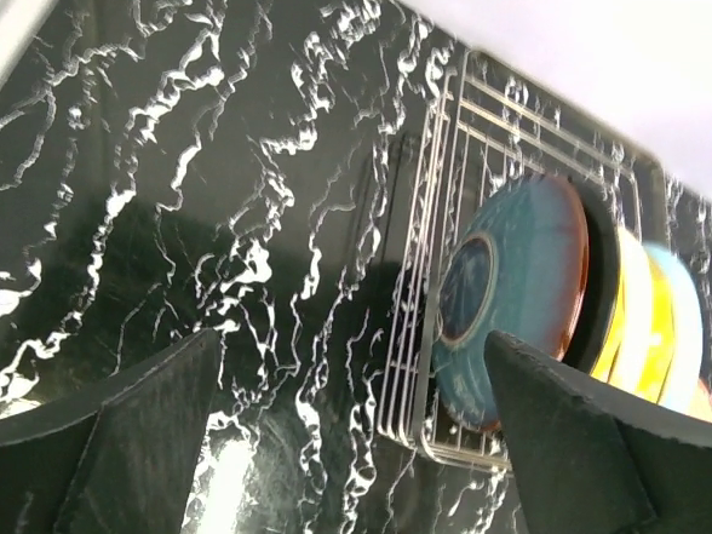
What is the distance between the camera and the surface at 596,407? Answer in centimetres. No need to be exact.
8 cm
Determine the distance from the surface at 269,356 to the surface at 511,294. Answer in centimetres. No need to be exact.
21 cm
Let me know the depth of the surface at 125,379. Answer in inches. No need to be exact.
4 in
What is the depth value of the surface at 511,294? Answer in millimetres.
315 mm
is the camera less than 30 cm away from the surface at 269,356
Nope
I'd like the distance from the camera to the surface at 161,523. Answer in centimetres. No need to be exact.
10 cm
